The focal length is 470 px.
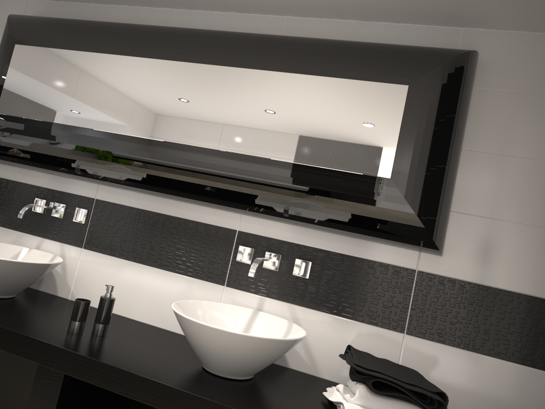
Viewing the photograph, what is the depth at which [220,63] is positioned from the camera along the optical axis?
2201 millimetres

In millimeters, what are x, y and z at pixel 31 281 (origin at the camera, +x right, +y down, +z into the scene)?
(-1162, 446, 2276)

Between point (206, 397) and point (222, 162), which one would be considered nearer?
point (206, 397)

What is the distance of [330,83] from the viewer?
203 centimetres

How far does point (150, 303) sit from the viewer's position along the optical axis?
2395 mm

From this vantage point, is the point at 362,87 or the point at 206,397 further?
the point at 362,87

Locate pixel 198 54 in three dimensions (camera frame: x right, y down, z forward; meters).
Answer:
(-0.35, -0.64, 2.25)

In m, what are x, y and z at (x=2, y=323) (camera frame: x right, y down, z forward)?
(-1.07, 0.53, 1.88)

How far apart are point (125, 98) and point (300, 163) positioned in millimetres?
961

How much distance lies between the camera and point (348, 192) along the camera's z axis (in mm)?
1943

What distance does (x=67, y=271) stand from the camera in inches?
101

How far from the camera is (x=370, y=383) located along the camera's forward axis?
63.6 inches

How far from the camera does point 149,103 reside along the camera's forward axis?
89.5 inches

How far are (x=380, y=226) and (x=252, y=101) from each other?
0.78m

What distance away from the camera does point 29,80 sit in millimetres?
2514

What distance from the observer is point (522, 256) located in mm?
1944

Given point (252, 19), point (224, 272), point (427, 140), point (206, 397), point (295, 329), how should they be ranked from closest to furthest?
point (206, 397) < point (427, 140) < point (295, 329) < point (224, 272) < point (252, 19)

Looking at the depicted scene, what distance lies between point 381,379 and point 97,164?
165cm

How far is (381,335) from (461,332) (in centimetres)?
33

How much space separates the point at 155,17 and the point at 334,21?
1030 mm

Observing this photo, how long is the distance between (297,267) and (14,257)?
154 cm

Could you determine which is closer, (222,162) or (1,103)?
(222,162)

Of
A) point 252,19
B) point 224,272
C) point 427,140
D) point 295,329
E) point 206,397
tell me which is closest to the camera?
point 206,397
